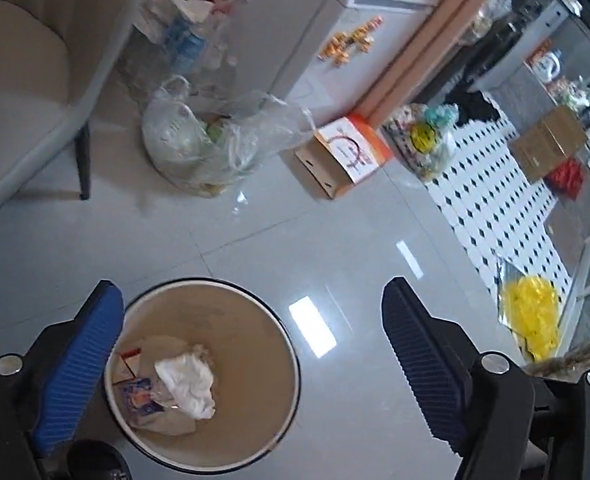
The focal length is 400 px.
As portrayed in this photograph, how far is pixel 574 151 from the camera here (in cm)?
188.2

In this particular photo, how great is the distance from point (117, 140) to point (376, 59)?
0.78m

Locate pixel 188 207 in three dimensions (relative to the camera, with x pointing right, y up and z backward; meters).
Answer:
(-0.271, 0.080, -0.992)

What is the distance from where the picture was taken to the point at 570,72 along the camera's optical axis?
206.9cm

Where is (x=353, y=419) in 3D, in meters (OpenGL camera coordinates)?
(0.162, -0.476, -0.975)

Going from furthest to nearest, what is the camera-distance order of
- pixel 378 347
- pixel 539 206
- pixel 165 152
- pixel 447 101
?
1. pixel 539 206
2. pixel 447 101
3. pixel 378 347
4. pixel 165 152

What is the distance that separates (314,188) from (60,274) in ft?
2.56

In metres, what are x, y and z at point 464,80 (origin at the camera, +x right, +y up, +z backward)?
(0.824, 0.719, -1.664)

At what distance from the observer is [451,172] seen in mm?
1685

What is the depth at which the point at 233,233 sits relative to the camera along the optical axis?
3.379ft

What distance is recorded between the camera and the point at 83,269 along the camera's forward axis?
31.05 inches

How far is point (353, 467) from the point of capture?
3.000 ft

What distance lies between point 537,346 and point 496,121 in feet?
4.96

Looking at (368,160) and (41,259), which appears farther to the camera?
(368,160)

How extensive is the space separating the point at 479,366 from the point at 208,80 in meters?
1.01

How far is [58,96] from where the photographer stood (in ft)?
1.49

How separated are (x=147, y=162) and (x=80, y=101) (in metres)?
0.53

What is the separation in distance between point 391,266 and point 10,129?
3.644ft

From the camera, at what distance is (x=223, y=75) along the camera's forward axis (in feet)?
3.26

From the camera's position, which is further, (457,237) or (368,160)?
(457,237)

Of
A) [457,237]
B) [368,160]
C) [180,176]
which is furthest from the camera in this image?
[457,237]

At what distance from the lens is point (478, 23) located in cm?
112.2
